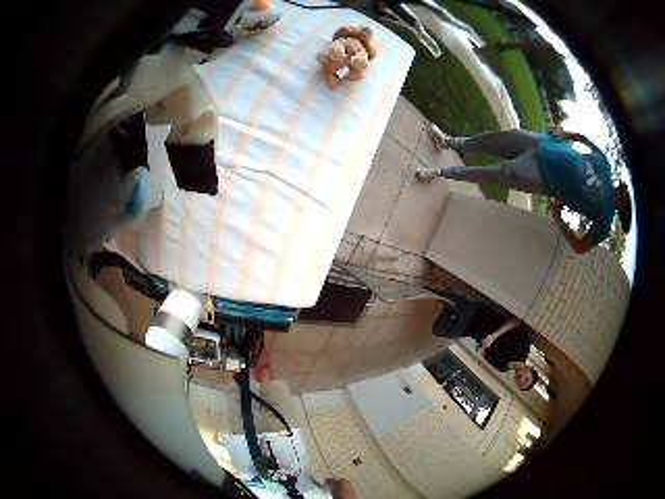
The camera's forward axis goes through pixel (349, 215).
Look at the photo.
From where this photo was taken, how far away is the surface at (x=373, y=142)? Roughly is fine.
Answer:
11 inches or so.
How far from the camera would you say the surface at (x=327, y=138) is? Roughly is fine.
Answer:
About 9 inches from the camera.
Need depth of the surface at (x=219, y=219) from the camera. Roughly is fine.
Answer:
That's 8 inches.
